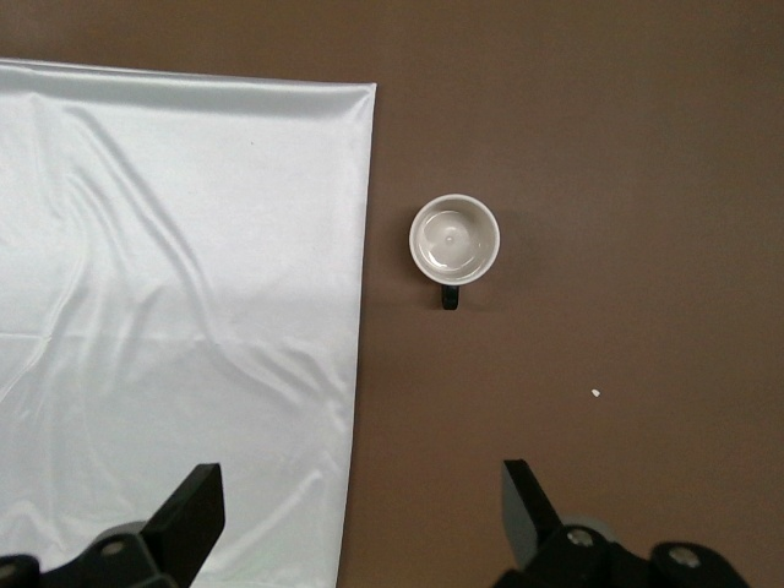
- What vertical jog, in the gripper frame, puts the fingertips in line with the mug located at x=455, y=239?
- 8.0 cm up
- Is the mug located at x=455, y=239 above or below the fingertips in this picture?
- above
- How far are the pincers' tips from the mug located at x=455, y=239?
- 43.9 cm
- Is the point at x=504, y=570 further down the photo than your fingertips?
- yes
